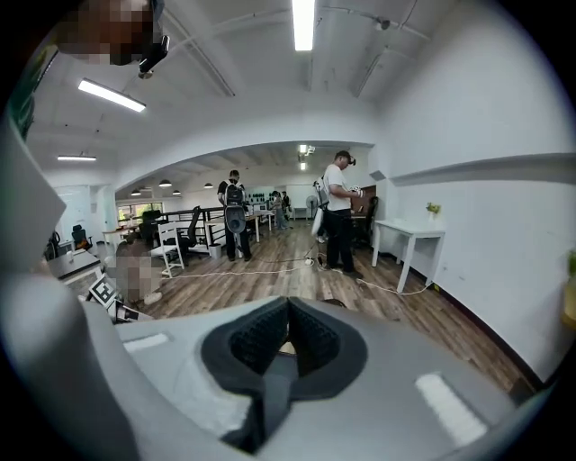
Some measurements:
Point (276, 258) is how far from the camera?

roughly 2.61 m

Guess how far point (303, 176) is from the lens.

roughly 5.62 m

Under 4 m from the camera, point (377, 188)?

yep

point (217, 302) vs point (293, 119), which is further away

point (293, 119)

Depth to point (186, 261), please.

roughly 2.38 m

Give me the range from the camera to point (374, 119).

roughly 2.01 m

